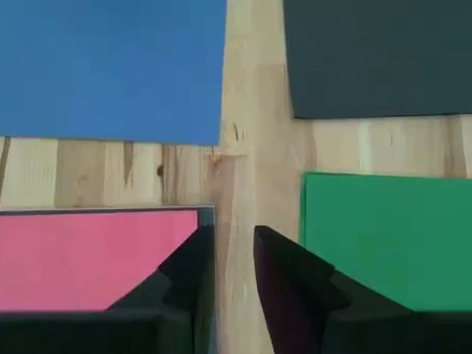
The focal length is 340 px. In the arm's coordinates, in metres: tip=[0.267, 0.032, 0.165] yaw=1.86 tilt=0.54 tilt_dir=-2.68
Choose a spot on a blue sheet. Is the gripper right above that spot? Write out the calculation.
Blue sheet: at (71, 63)
Where the gripper would land: (239, 246)
Offset right in the picture ≈ -0.152 m
Offset up in the picture ≈ 0.166 m
Picture right, in the arm's axes = (cos(yaw), sin(yaw)) = (cos(1.86), sin(1.86)) = (-0.285, 0.958)
Picture up, in the arm's axes = (-sin(yaw), cos(yaw)) = (-0.958, -0.285)
Move = offset right × picture right + offset up × picture up = -0.152 × (-0.285, 0.958) + 0.166 × (-0.958, -0.285) = (-0.116, -0.193) m
New position = tip + move = (0.267, 0.032) + (-0.116, -0.193) = (0.151, -0.161) m
Distance to move = √((-0.116)² + (-0.193)²) = 0.225 m
Lined up (within 0.02 m)? 0.225 ≥ 0.02, so no
